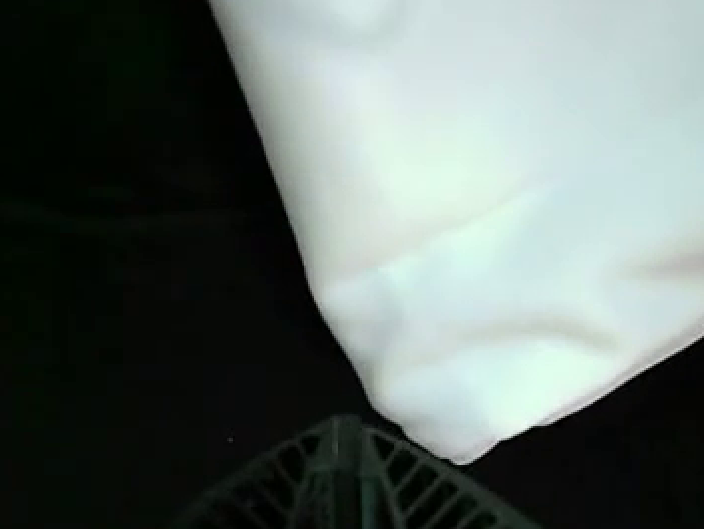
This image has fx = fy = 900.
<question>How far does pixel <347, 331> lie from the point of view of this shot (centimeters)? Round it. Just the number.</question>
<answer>17</answer>
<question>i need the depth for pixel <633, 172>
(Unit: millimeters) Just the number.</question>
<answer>174</answer>
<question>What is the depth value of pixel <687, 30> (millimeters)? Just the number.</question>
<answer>173</answer>
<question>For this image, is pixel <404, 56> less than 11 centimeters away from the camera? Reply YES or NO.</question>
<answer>NO.</answer>
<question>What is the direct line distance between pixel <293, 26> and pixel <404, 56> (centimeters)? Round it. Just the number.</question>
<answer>2</answer>
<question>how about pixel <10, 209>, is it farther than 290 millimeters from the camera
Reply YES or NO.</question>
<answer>NO.</answer>
